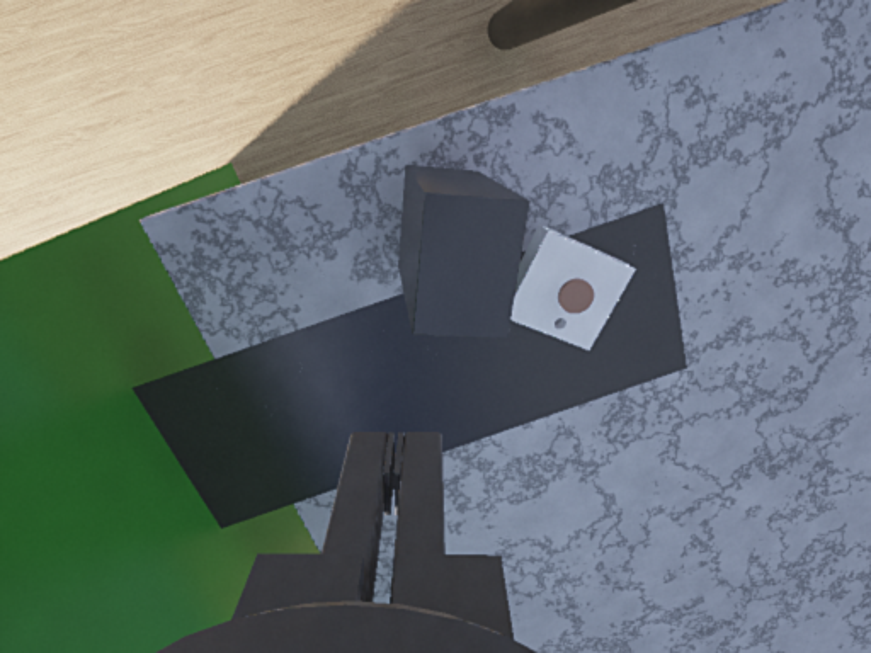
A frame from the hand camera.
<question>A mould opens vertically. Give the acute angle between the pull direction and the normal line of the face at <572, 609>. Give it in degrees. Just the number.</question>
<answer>0</answer>
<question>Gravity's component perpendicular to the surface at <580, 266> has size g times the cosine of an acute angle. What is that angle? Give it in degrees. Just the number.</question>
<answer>0</answer>
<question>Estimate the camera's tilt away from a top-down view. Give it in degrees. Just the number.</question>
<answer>23</answer>
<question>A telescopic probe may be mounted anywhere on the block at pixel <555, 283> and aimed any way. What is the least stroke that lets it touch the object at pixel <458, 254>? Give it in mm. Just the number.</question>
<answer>55</answer>
